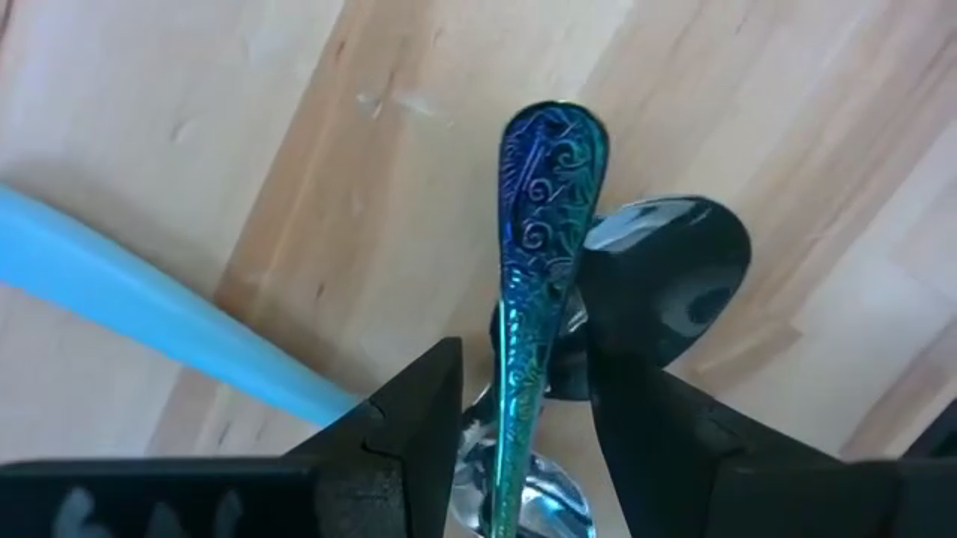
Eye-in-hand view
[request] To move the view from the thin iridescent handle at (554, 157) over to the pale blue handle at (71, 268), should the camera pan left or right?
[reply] left
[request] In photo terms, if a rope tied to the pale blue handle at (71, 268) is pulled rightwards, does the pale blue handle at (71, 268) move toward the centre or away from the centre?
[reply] toward the centre
